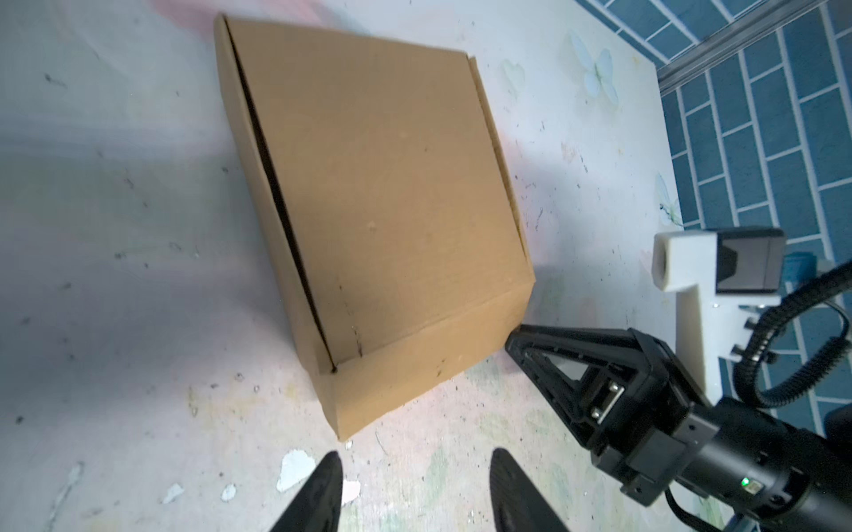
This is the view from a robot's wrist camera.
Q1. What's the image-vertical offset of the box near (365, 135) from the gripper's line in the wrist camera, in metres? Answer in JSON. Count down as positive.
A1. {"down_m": -0.085}

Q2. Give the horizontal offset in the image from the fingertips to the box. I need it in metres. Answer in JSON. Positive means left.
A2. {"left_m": 0.024}

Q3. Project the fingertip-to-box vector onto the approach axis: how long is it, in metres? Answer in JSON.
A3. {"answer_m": 0.114}

